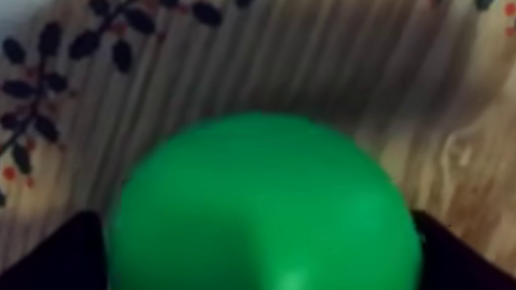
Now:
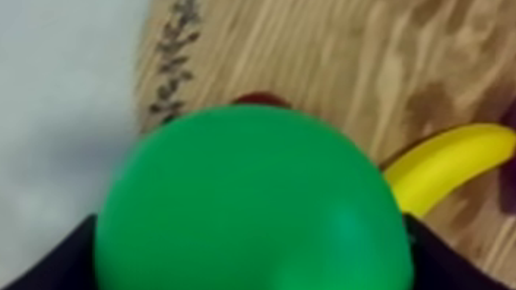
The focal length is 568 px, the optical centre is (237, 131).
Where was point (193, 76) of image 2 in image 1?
out of view
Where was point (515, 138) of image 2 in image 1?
out of view
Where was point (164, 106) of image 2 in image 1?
out of view
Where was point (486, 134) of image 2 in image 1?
out of view
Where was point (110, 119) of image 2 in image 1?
out of view
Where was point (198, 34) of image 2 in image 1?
out of view
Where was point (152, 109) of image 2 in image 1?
out of view
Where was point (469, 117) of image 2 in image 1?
out of view
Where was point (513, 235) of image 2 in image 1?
out of view
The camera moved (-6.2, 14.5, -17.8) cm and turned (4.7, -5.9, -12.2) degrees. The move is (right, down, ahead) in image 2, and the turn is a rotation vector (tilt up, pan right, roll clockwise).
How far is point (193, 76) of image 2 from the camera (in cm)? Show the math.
Match in image 1: out of view, so can't triangulate
Depth ≈ 33.4 cm
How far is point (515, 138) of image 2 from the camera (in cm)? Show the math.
Match in image 1: out of view, so can't triangulate
Depth ≈ 30.6 cm
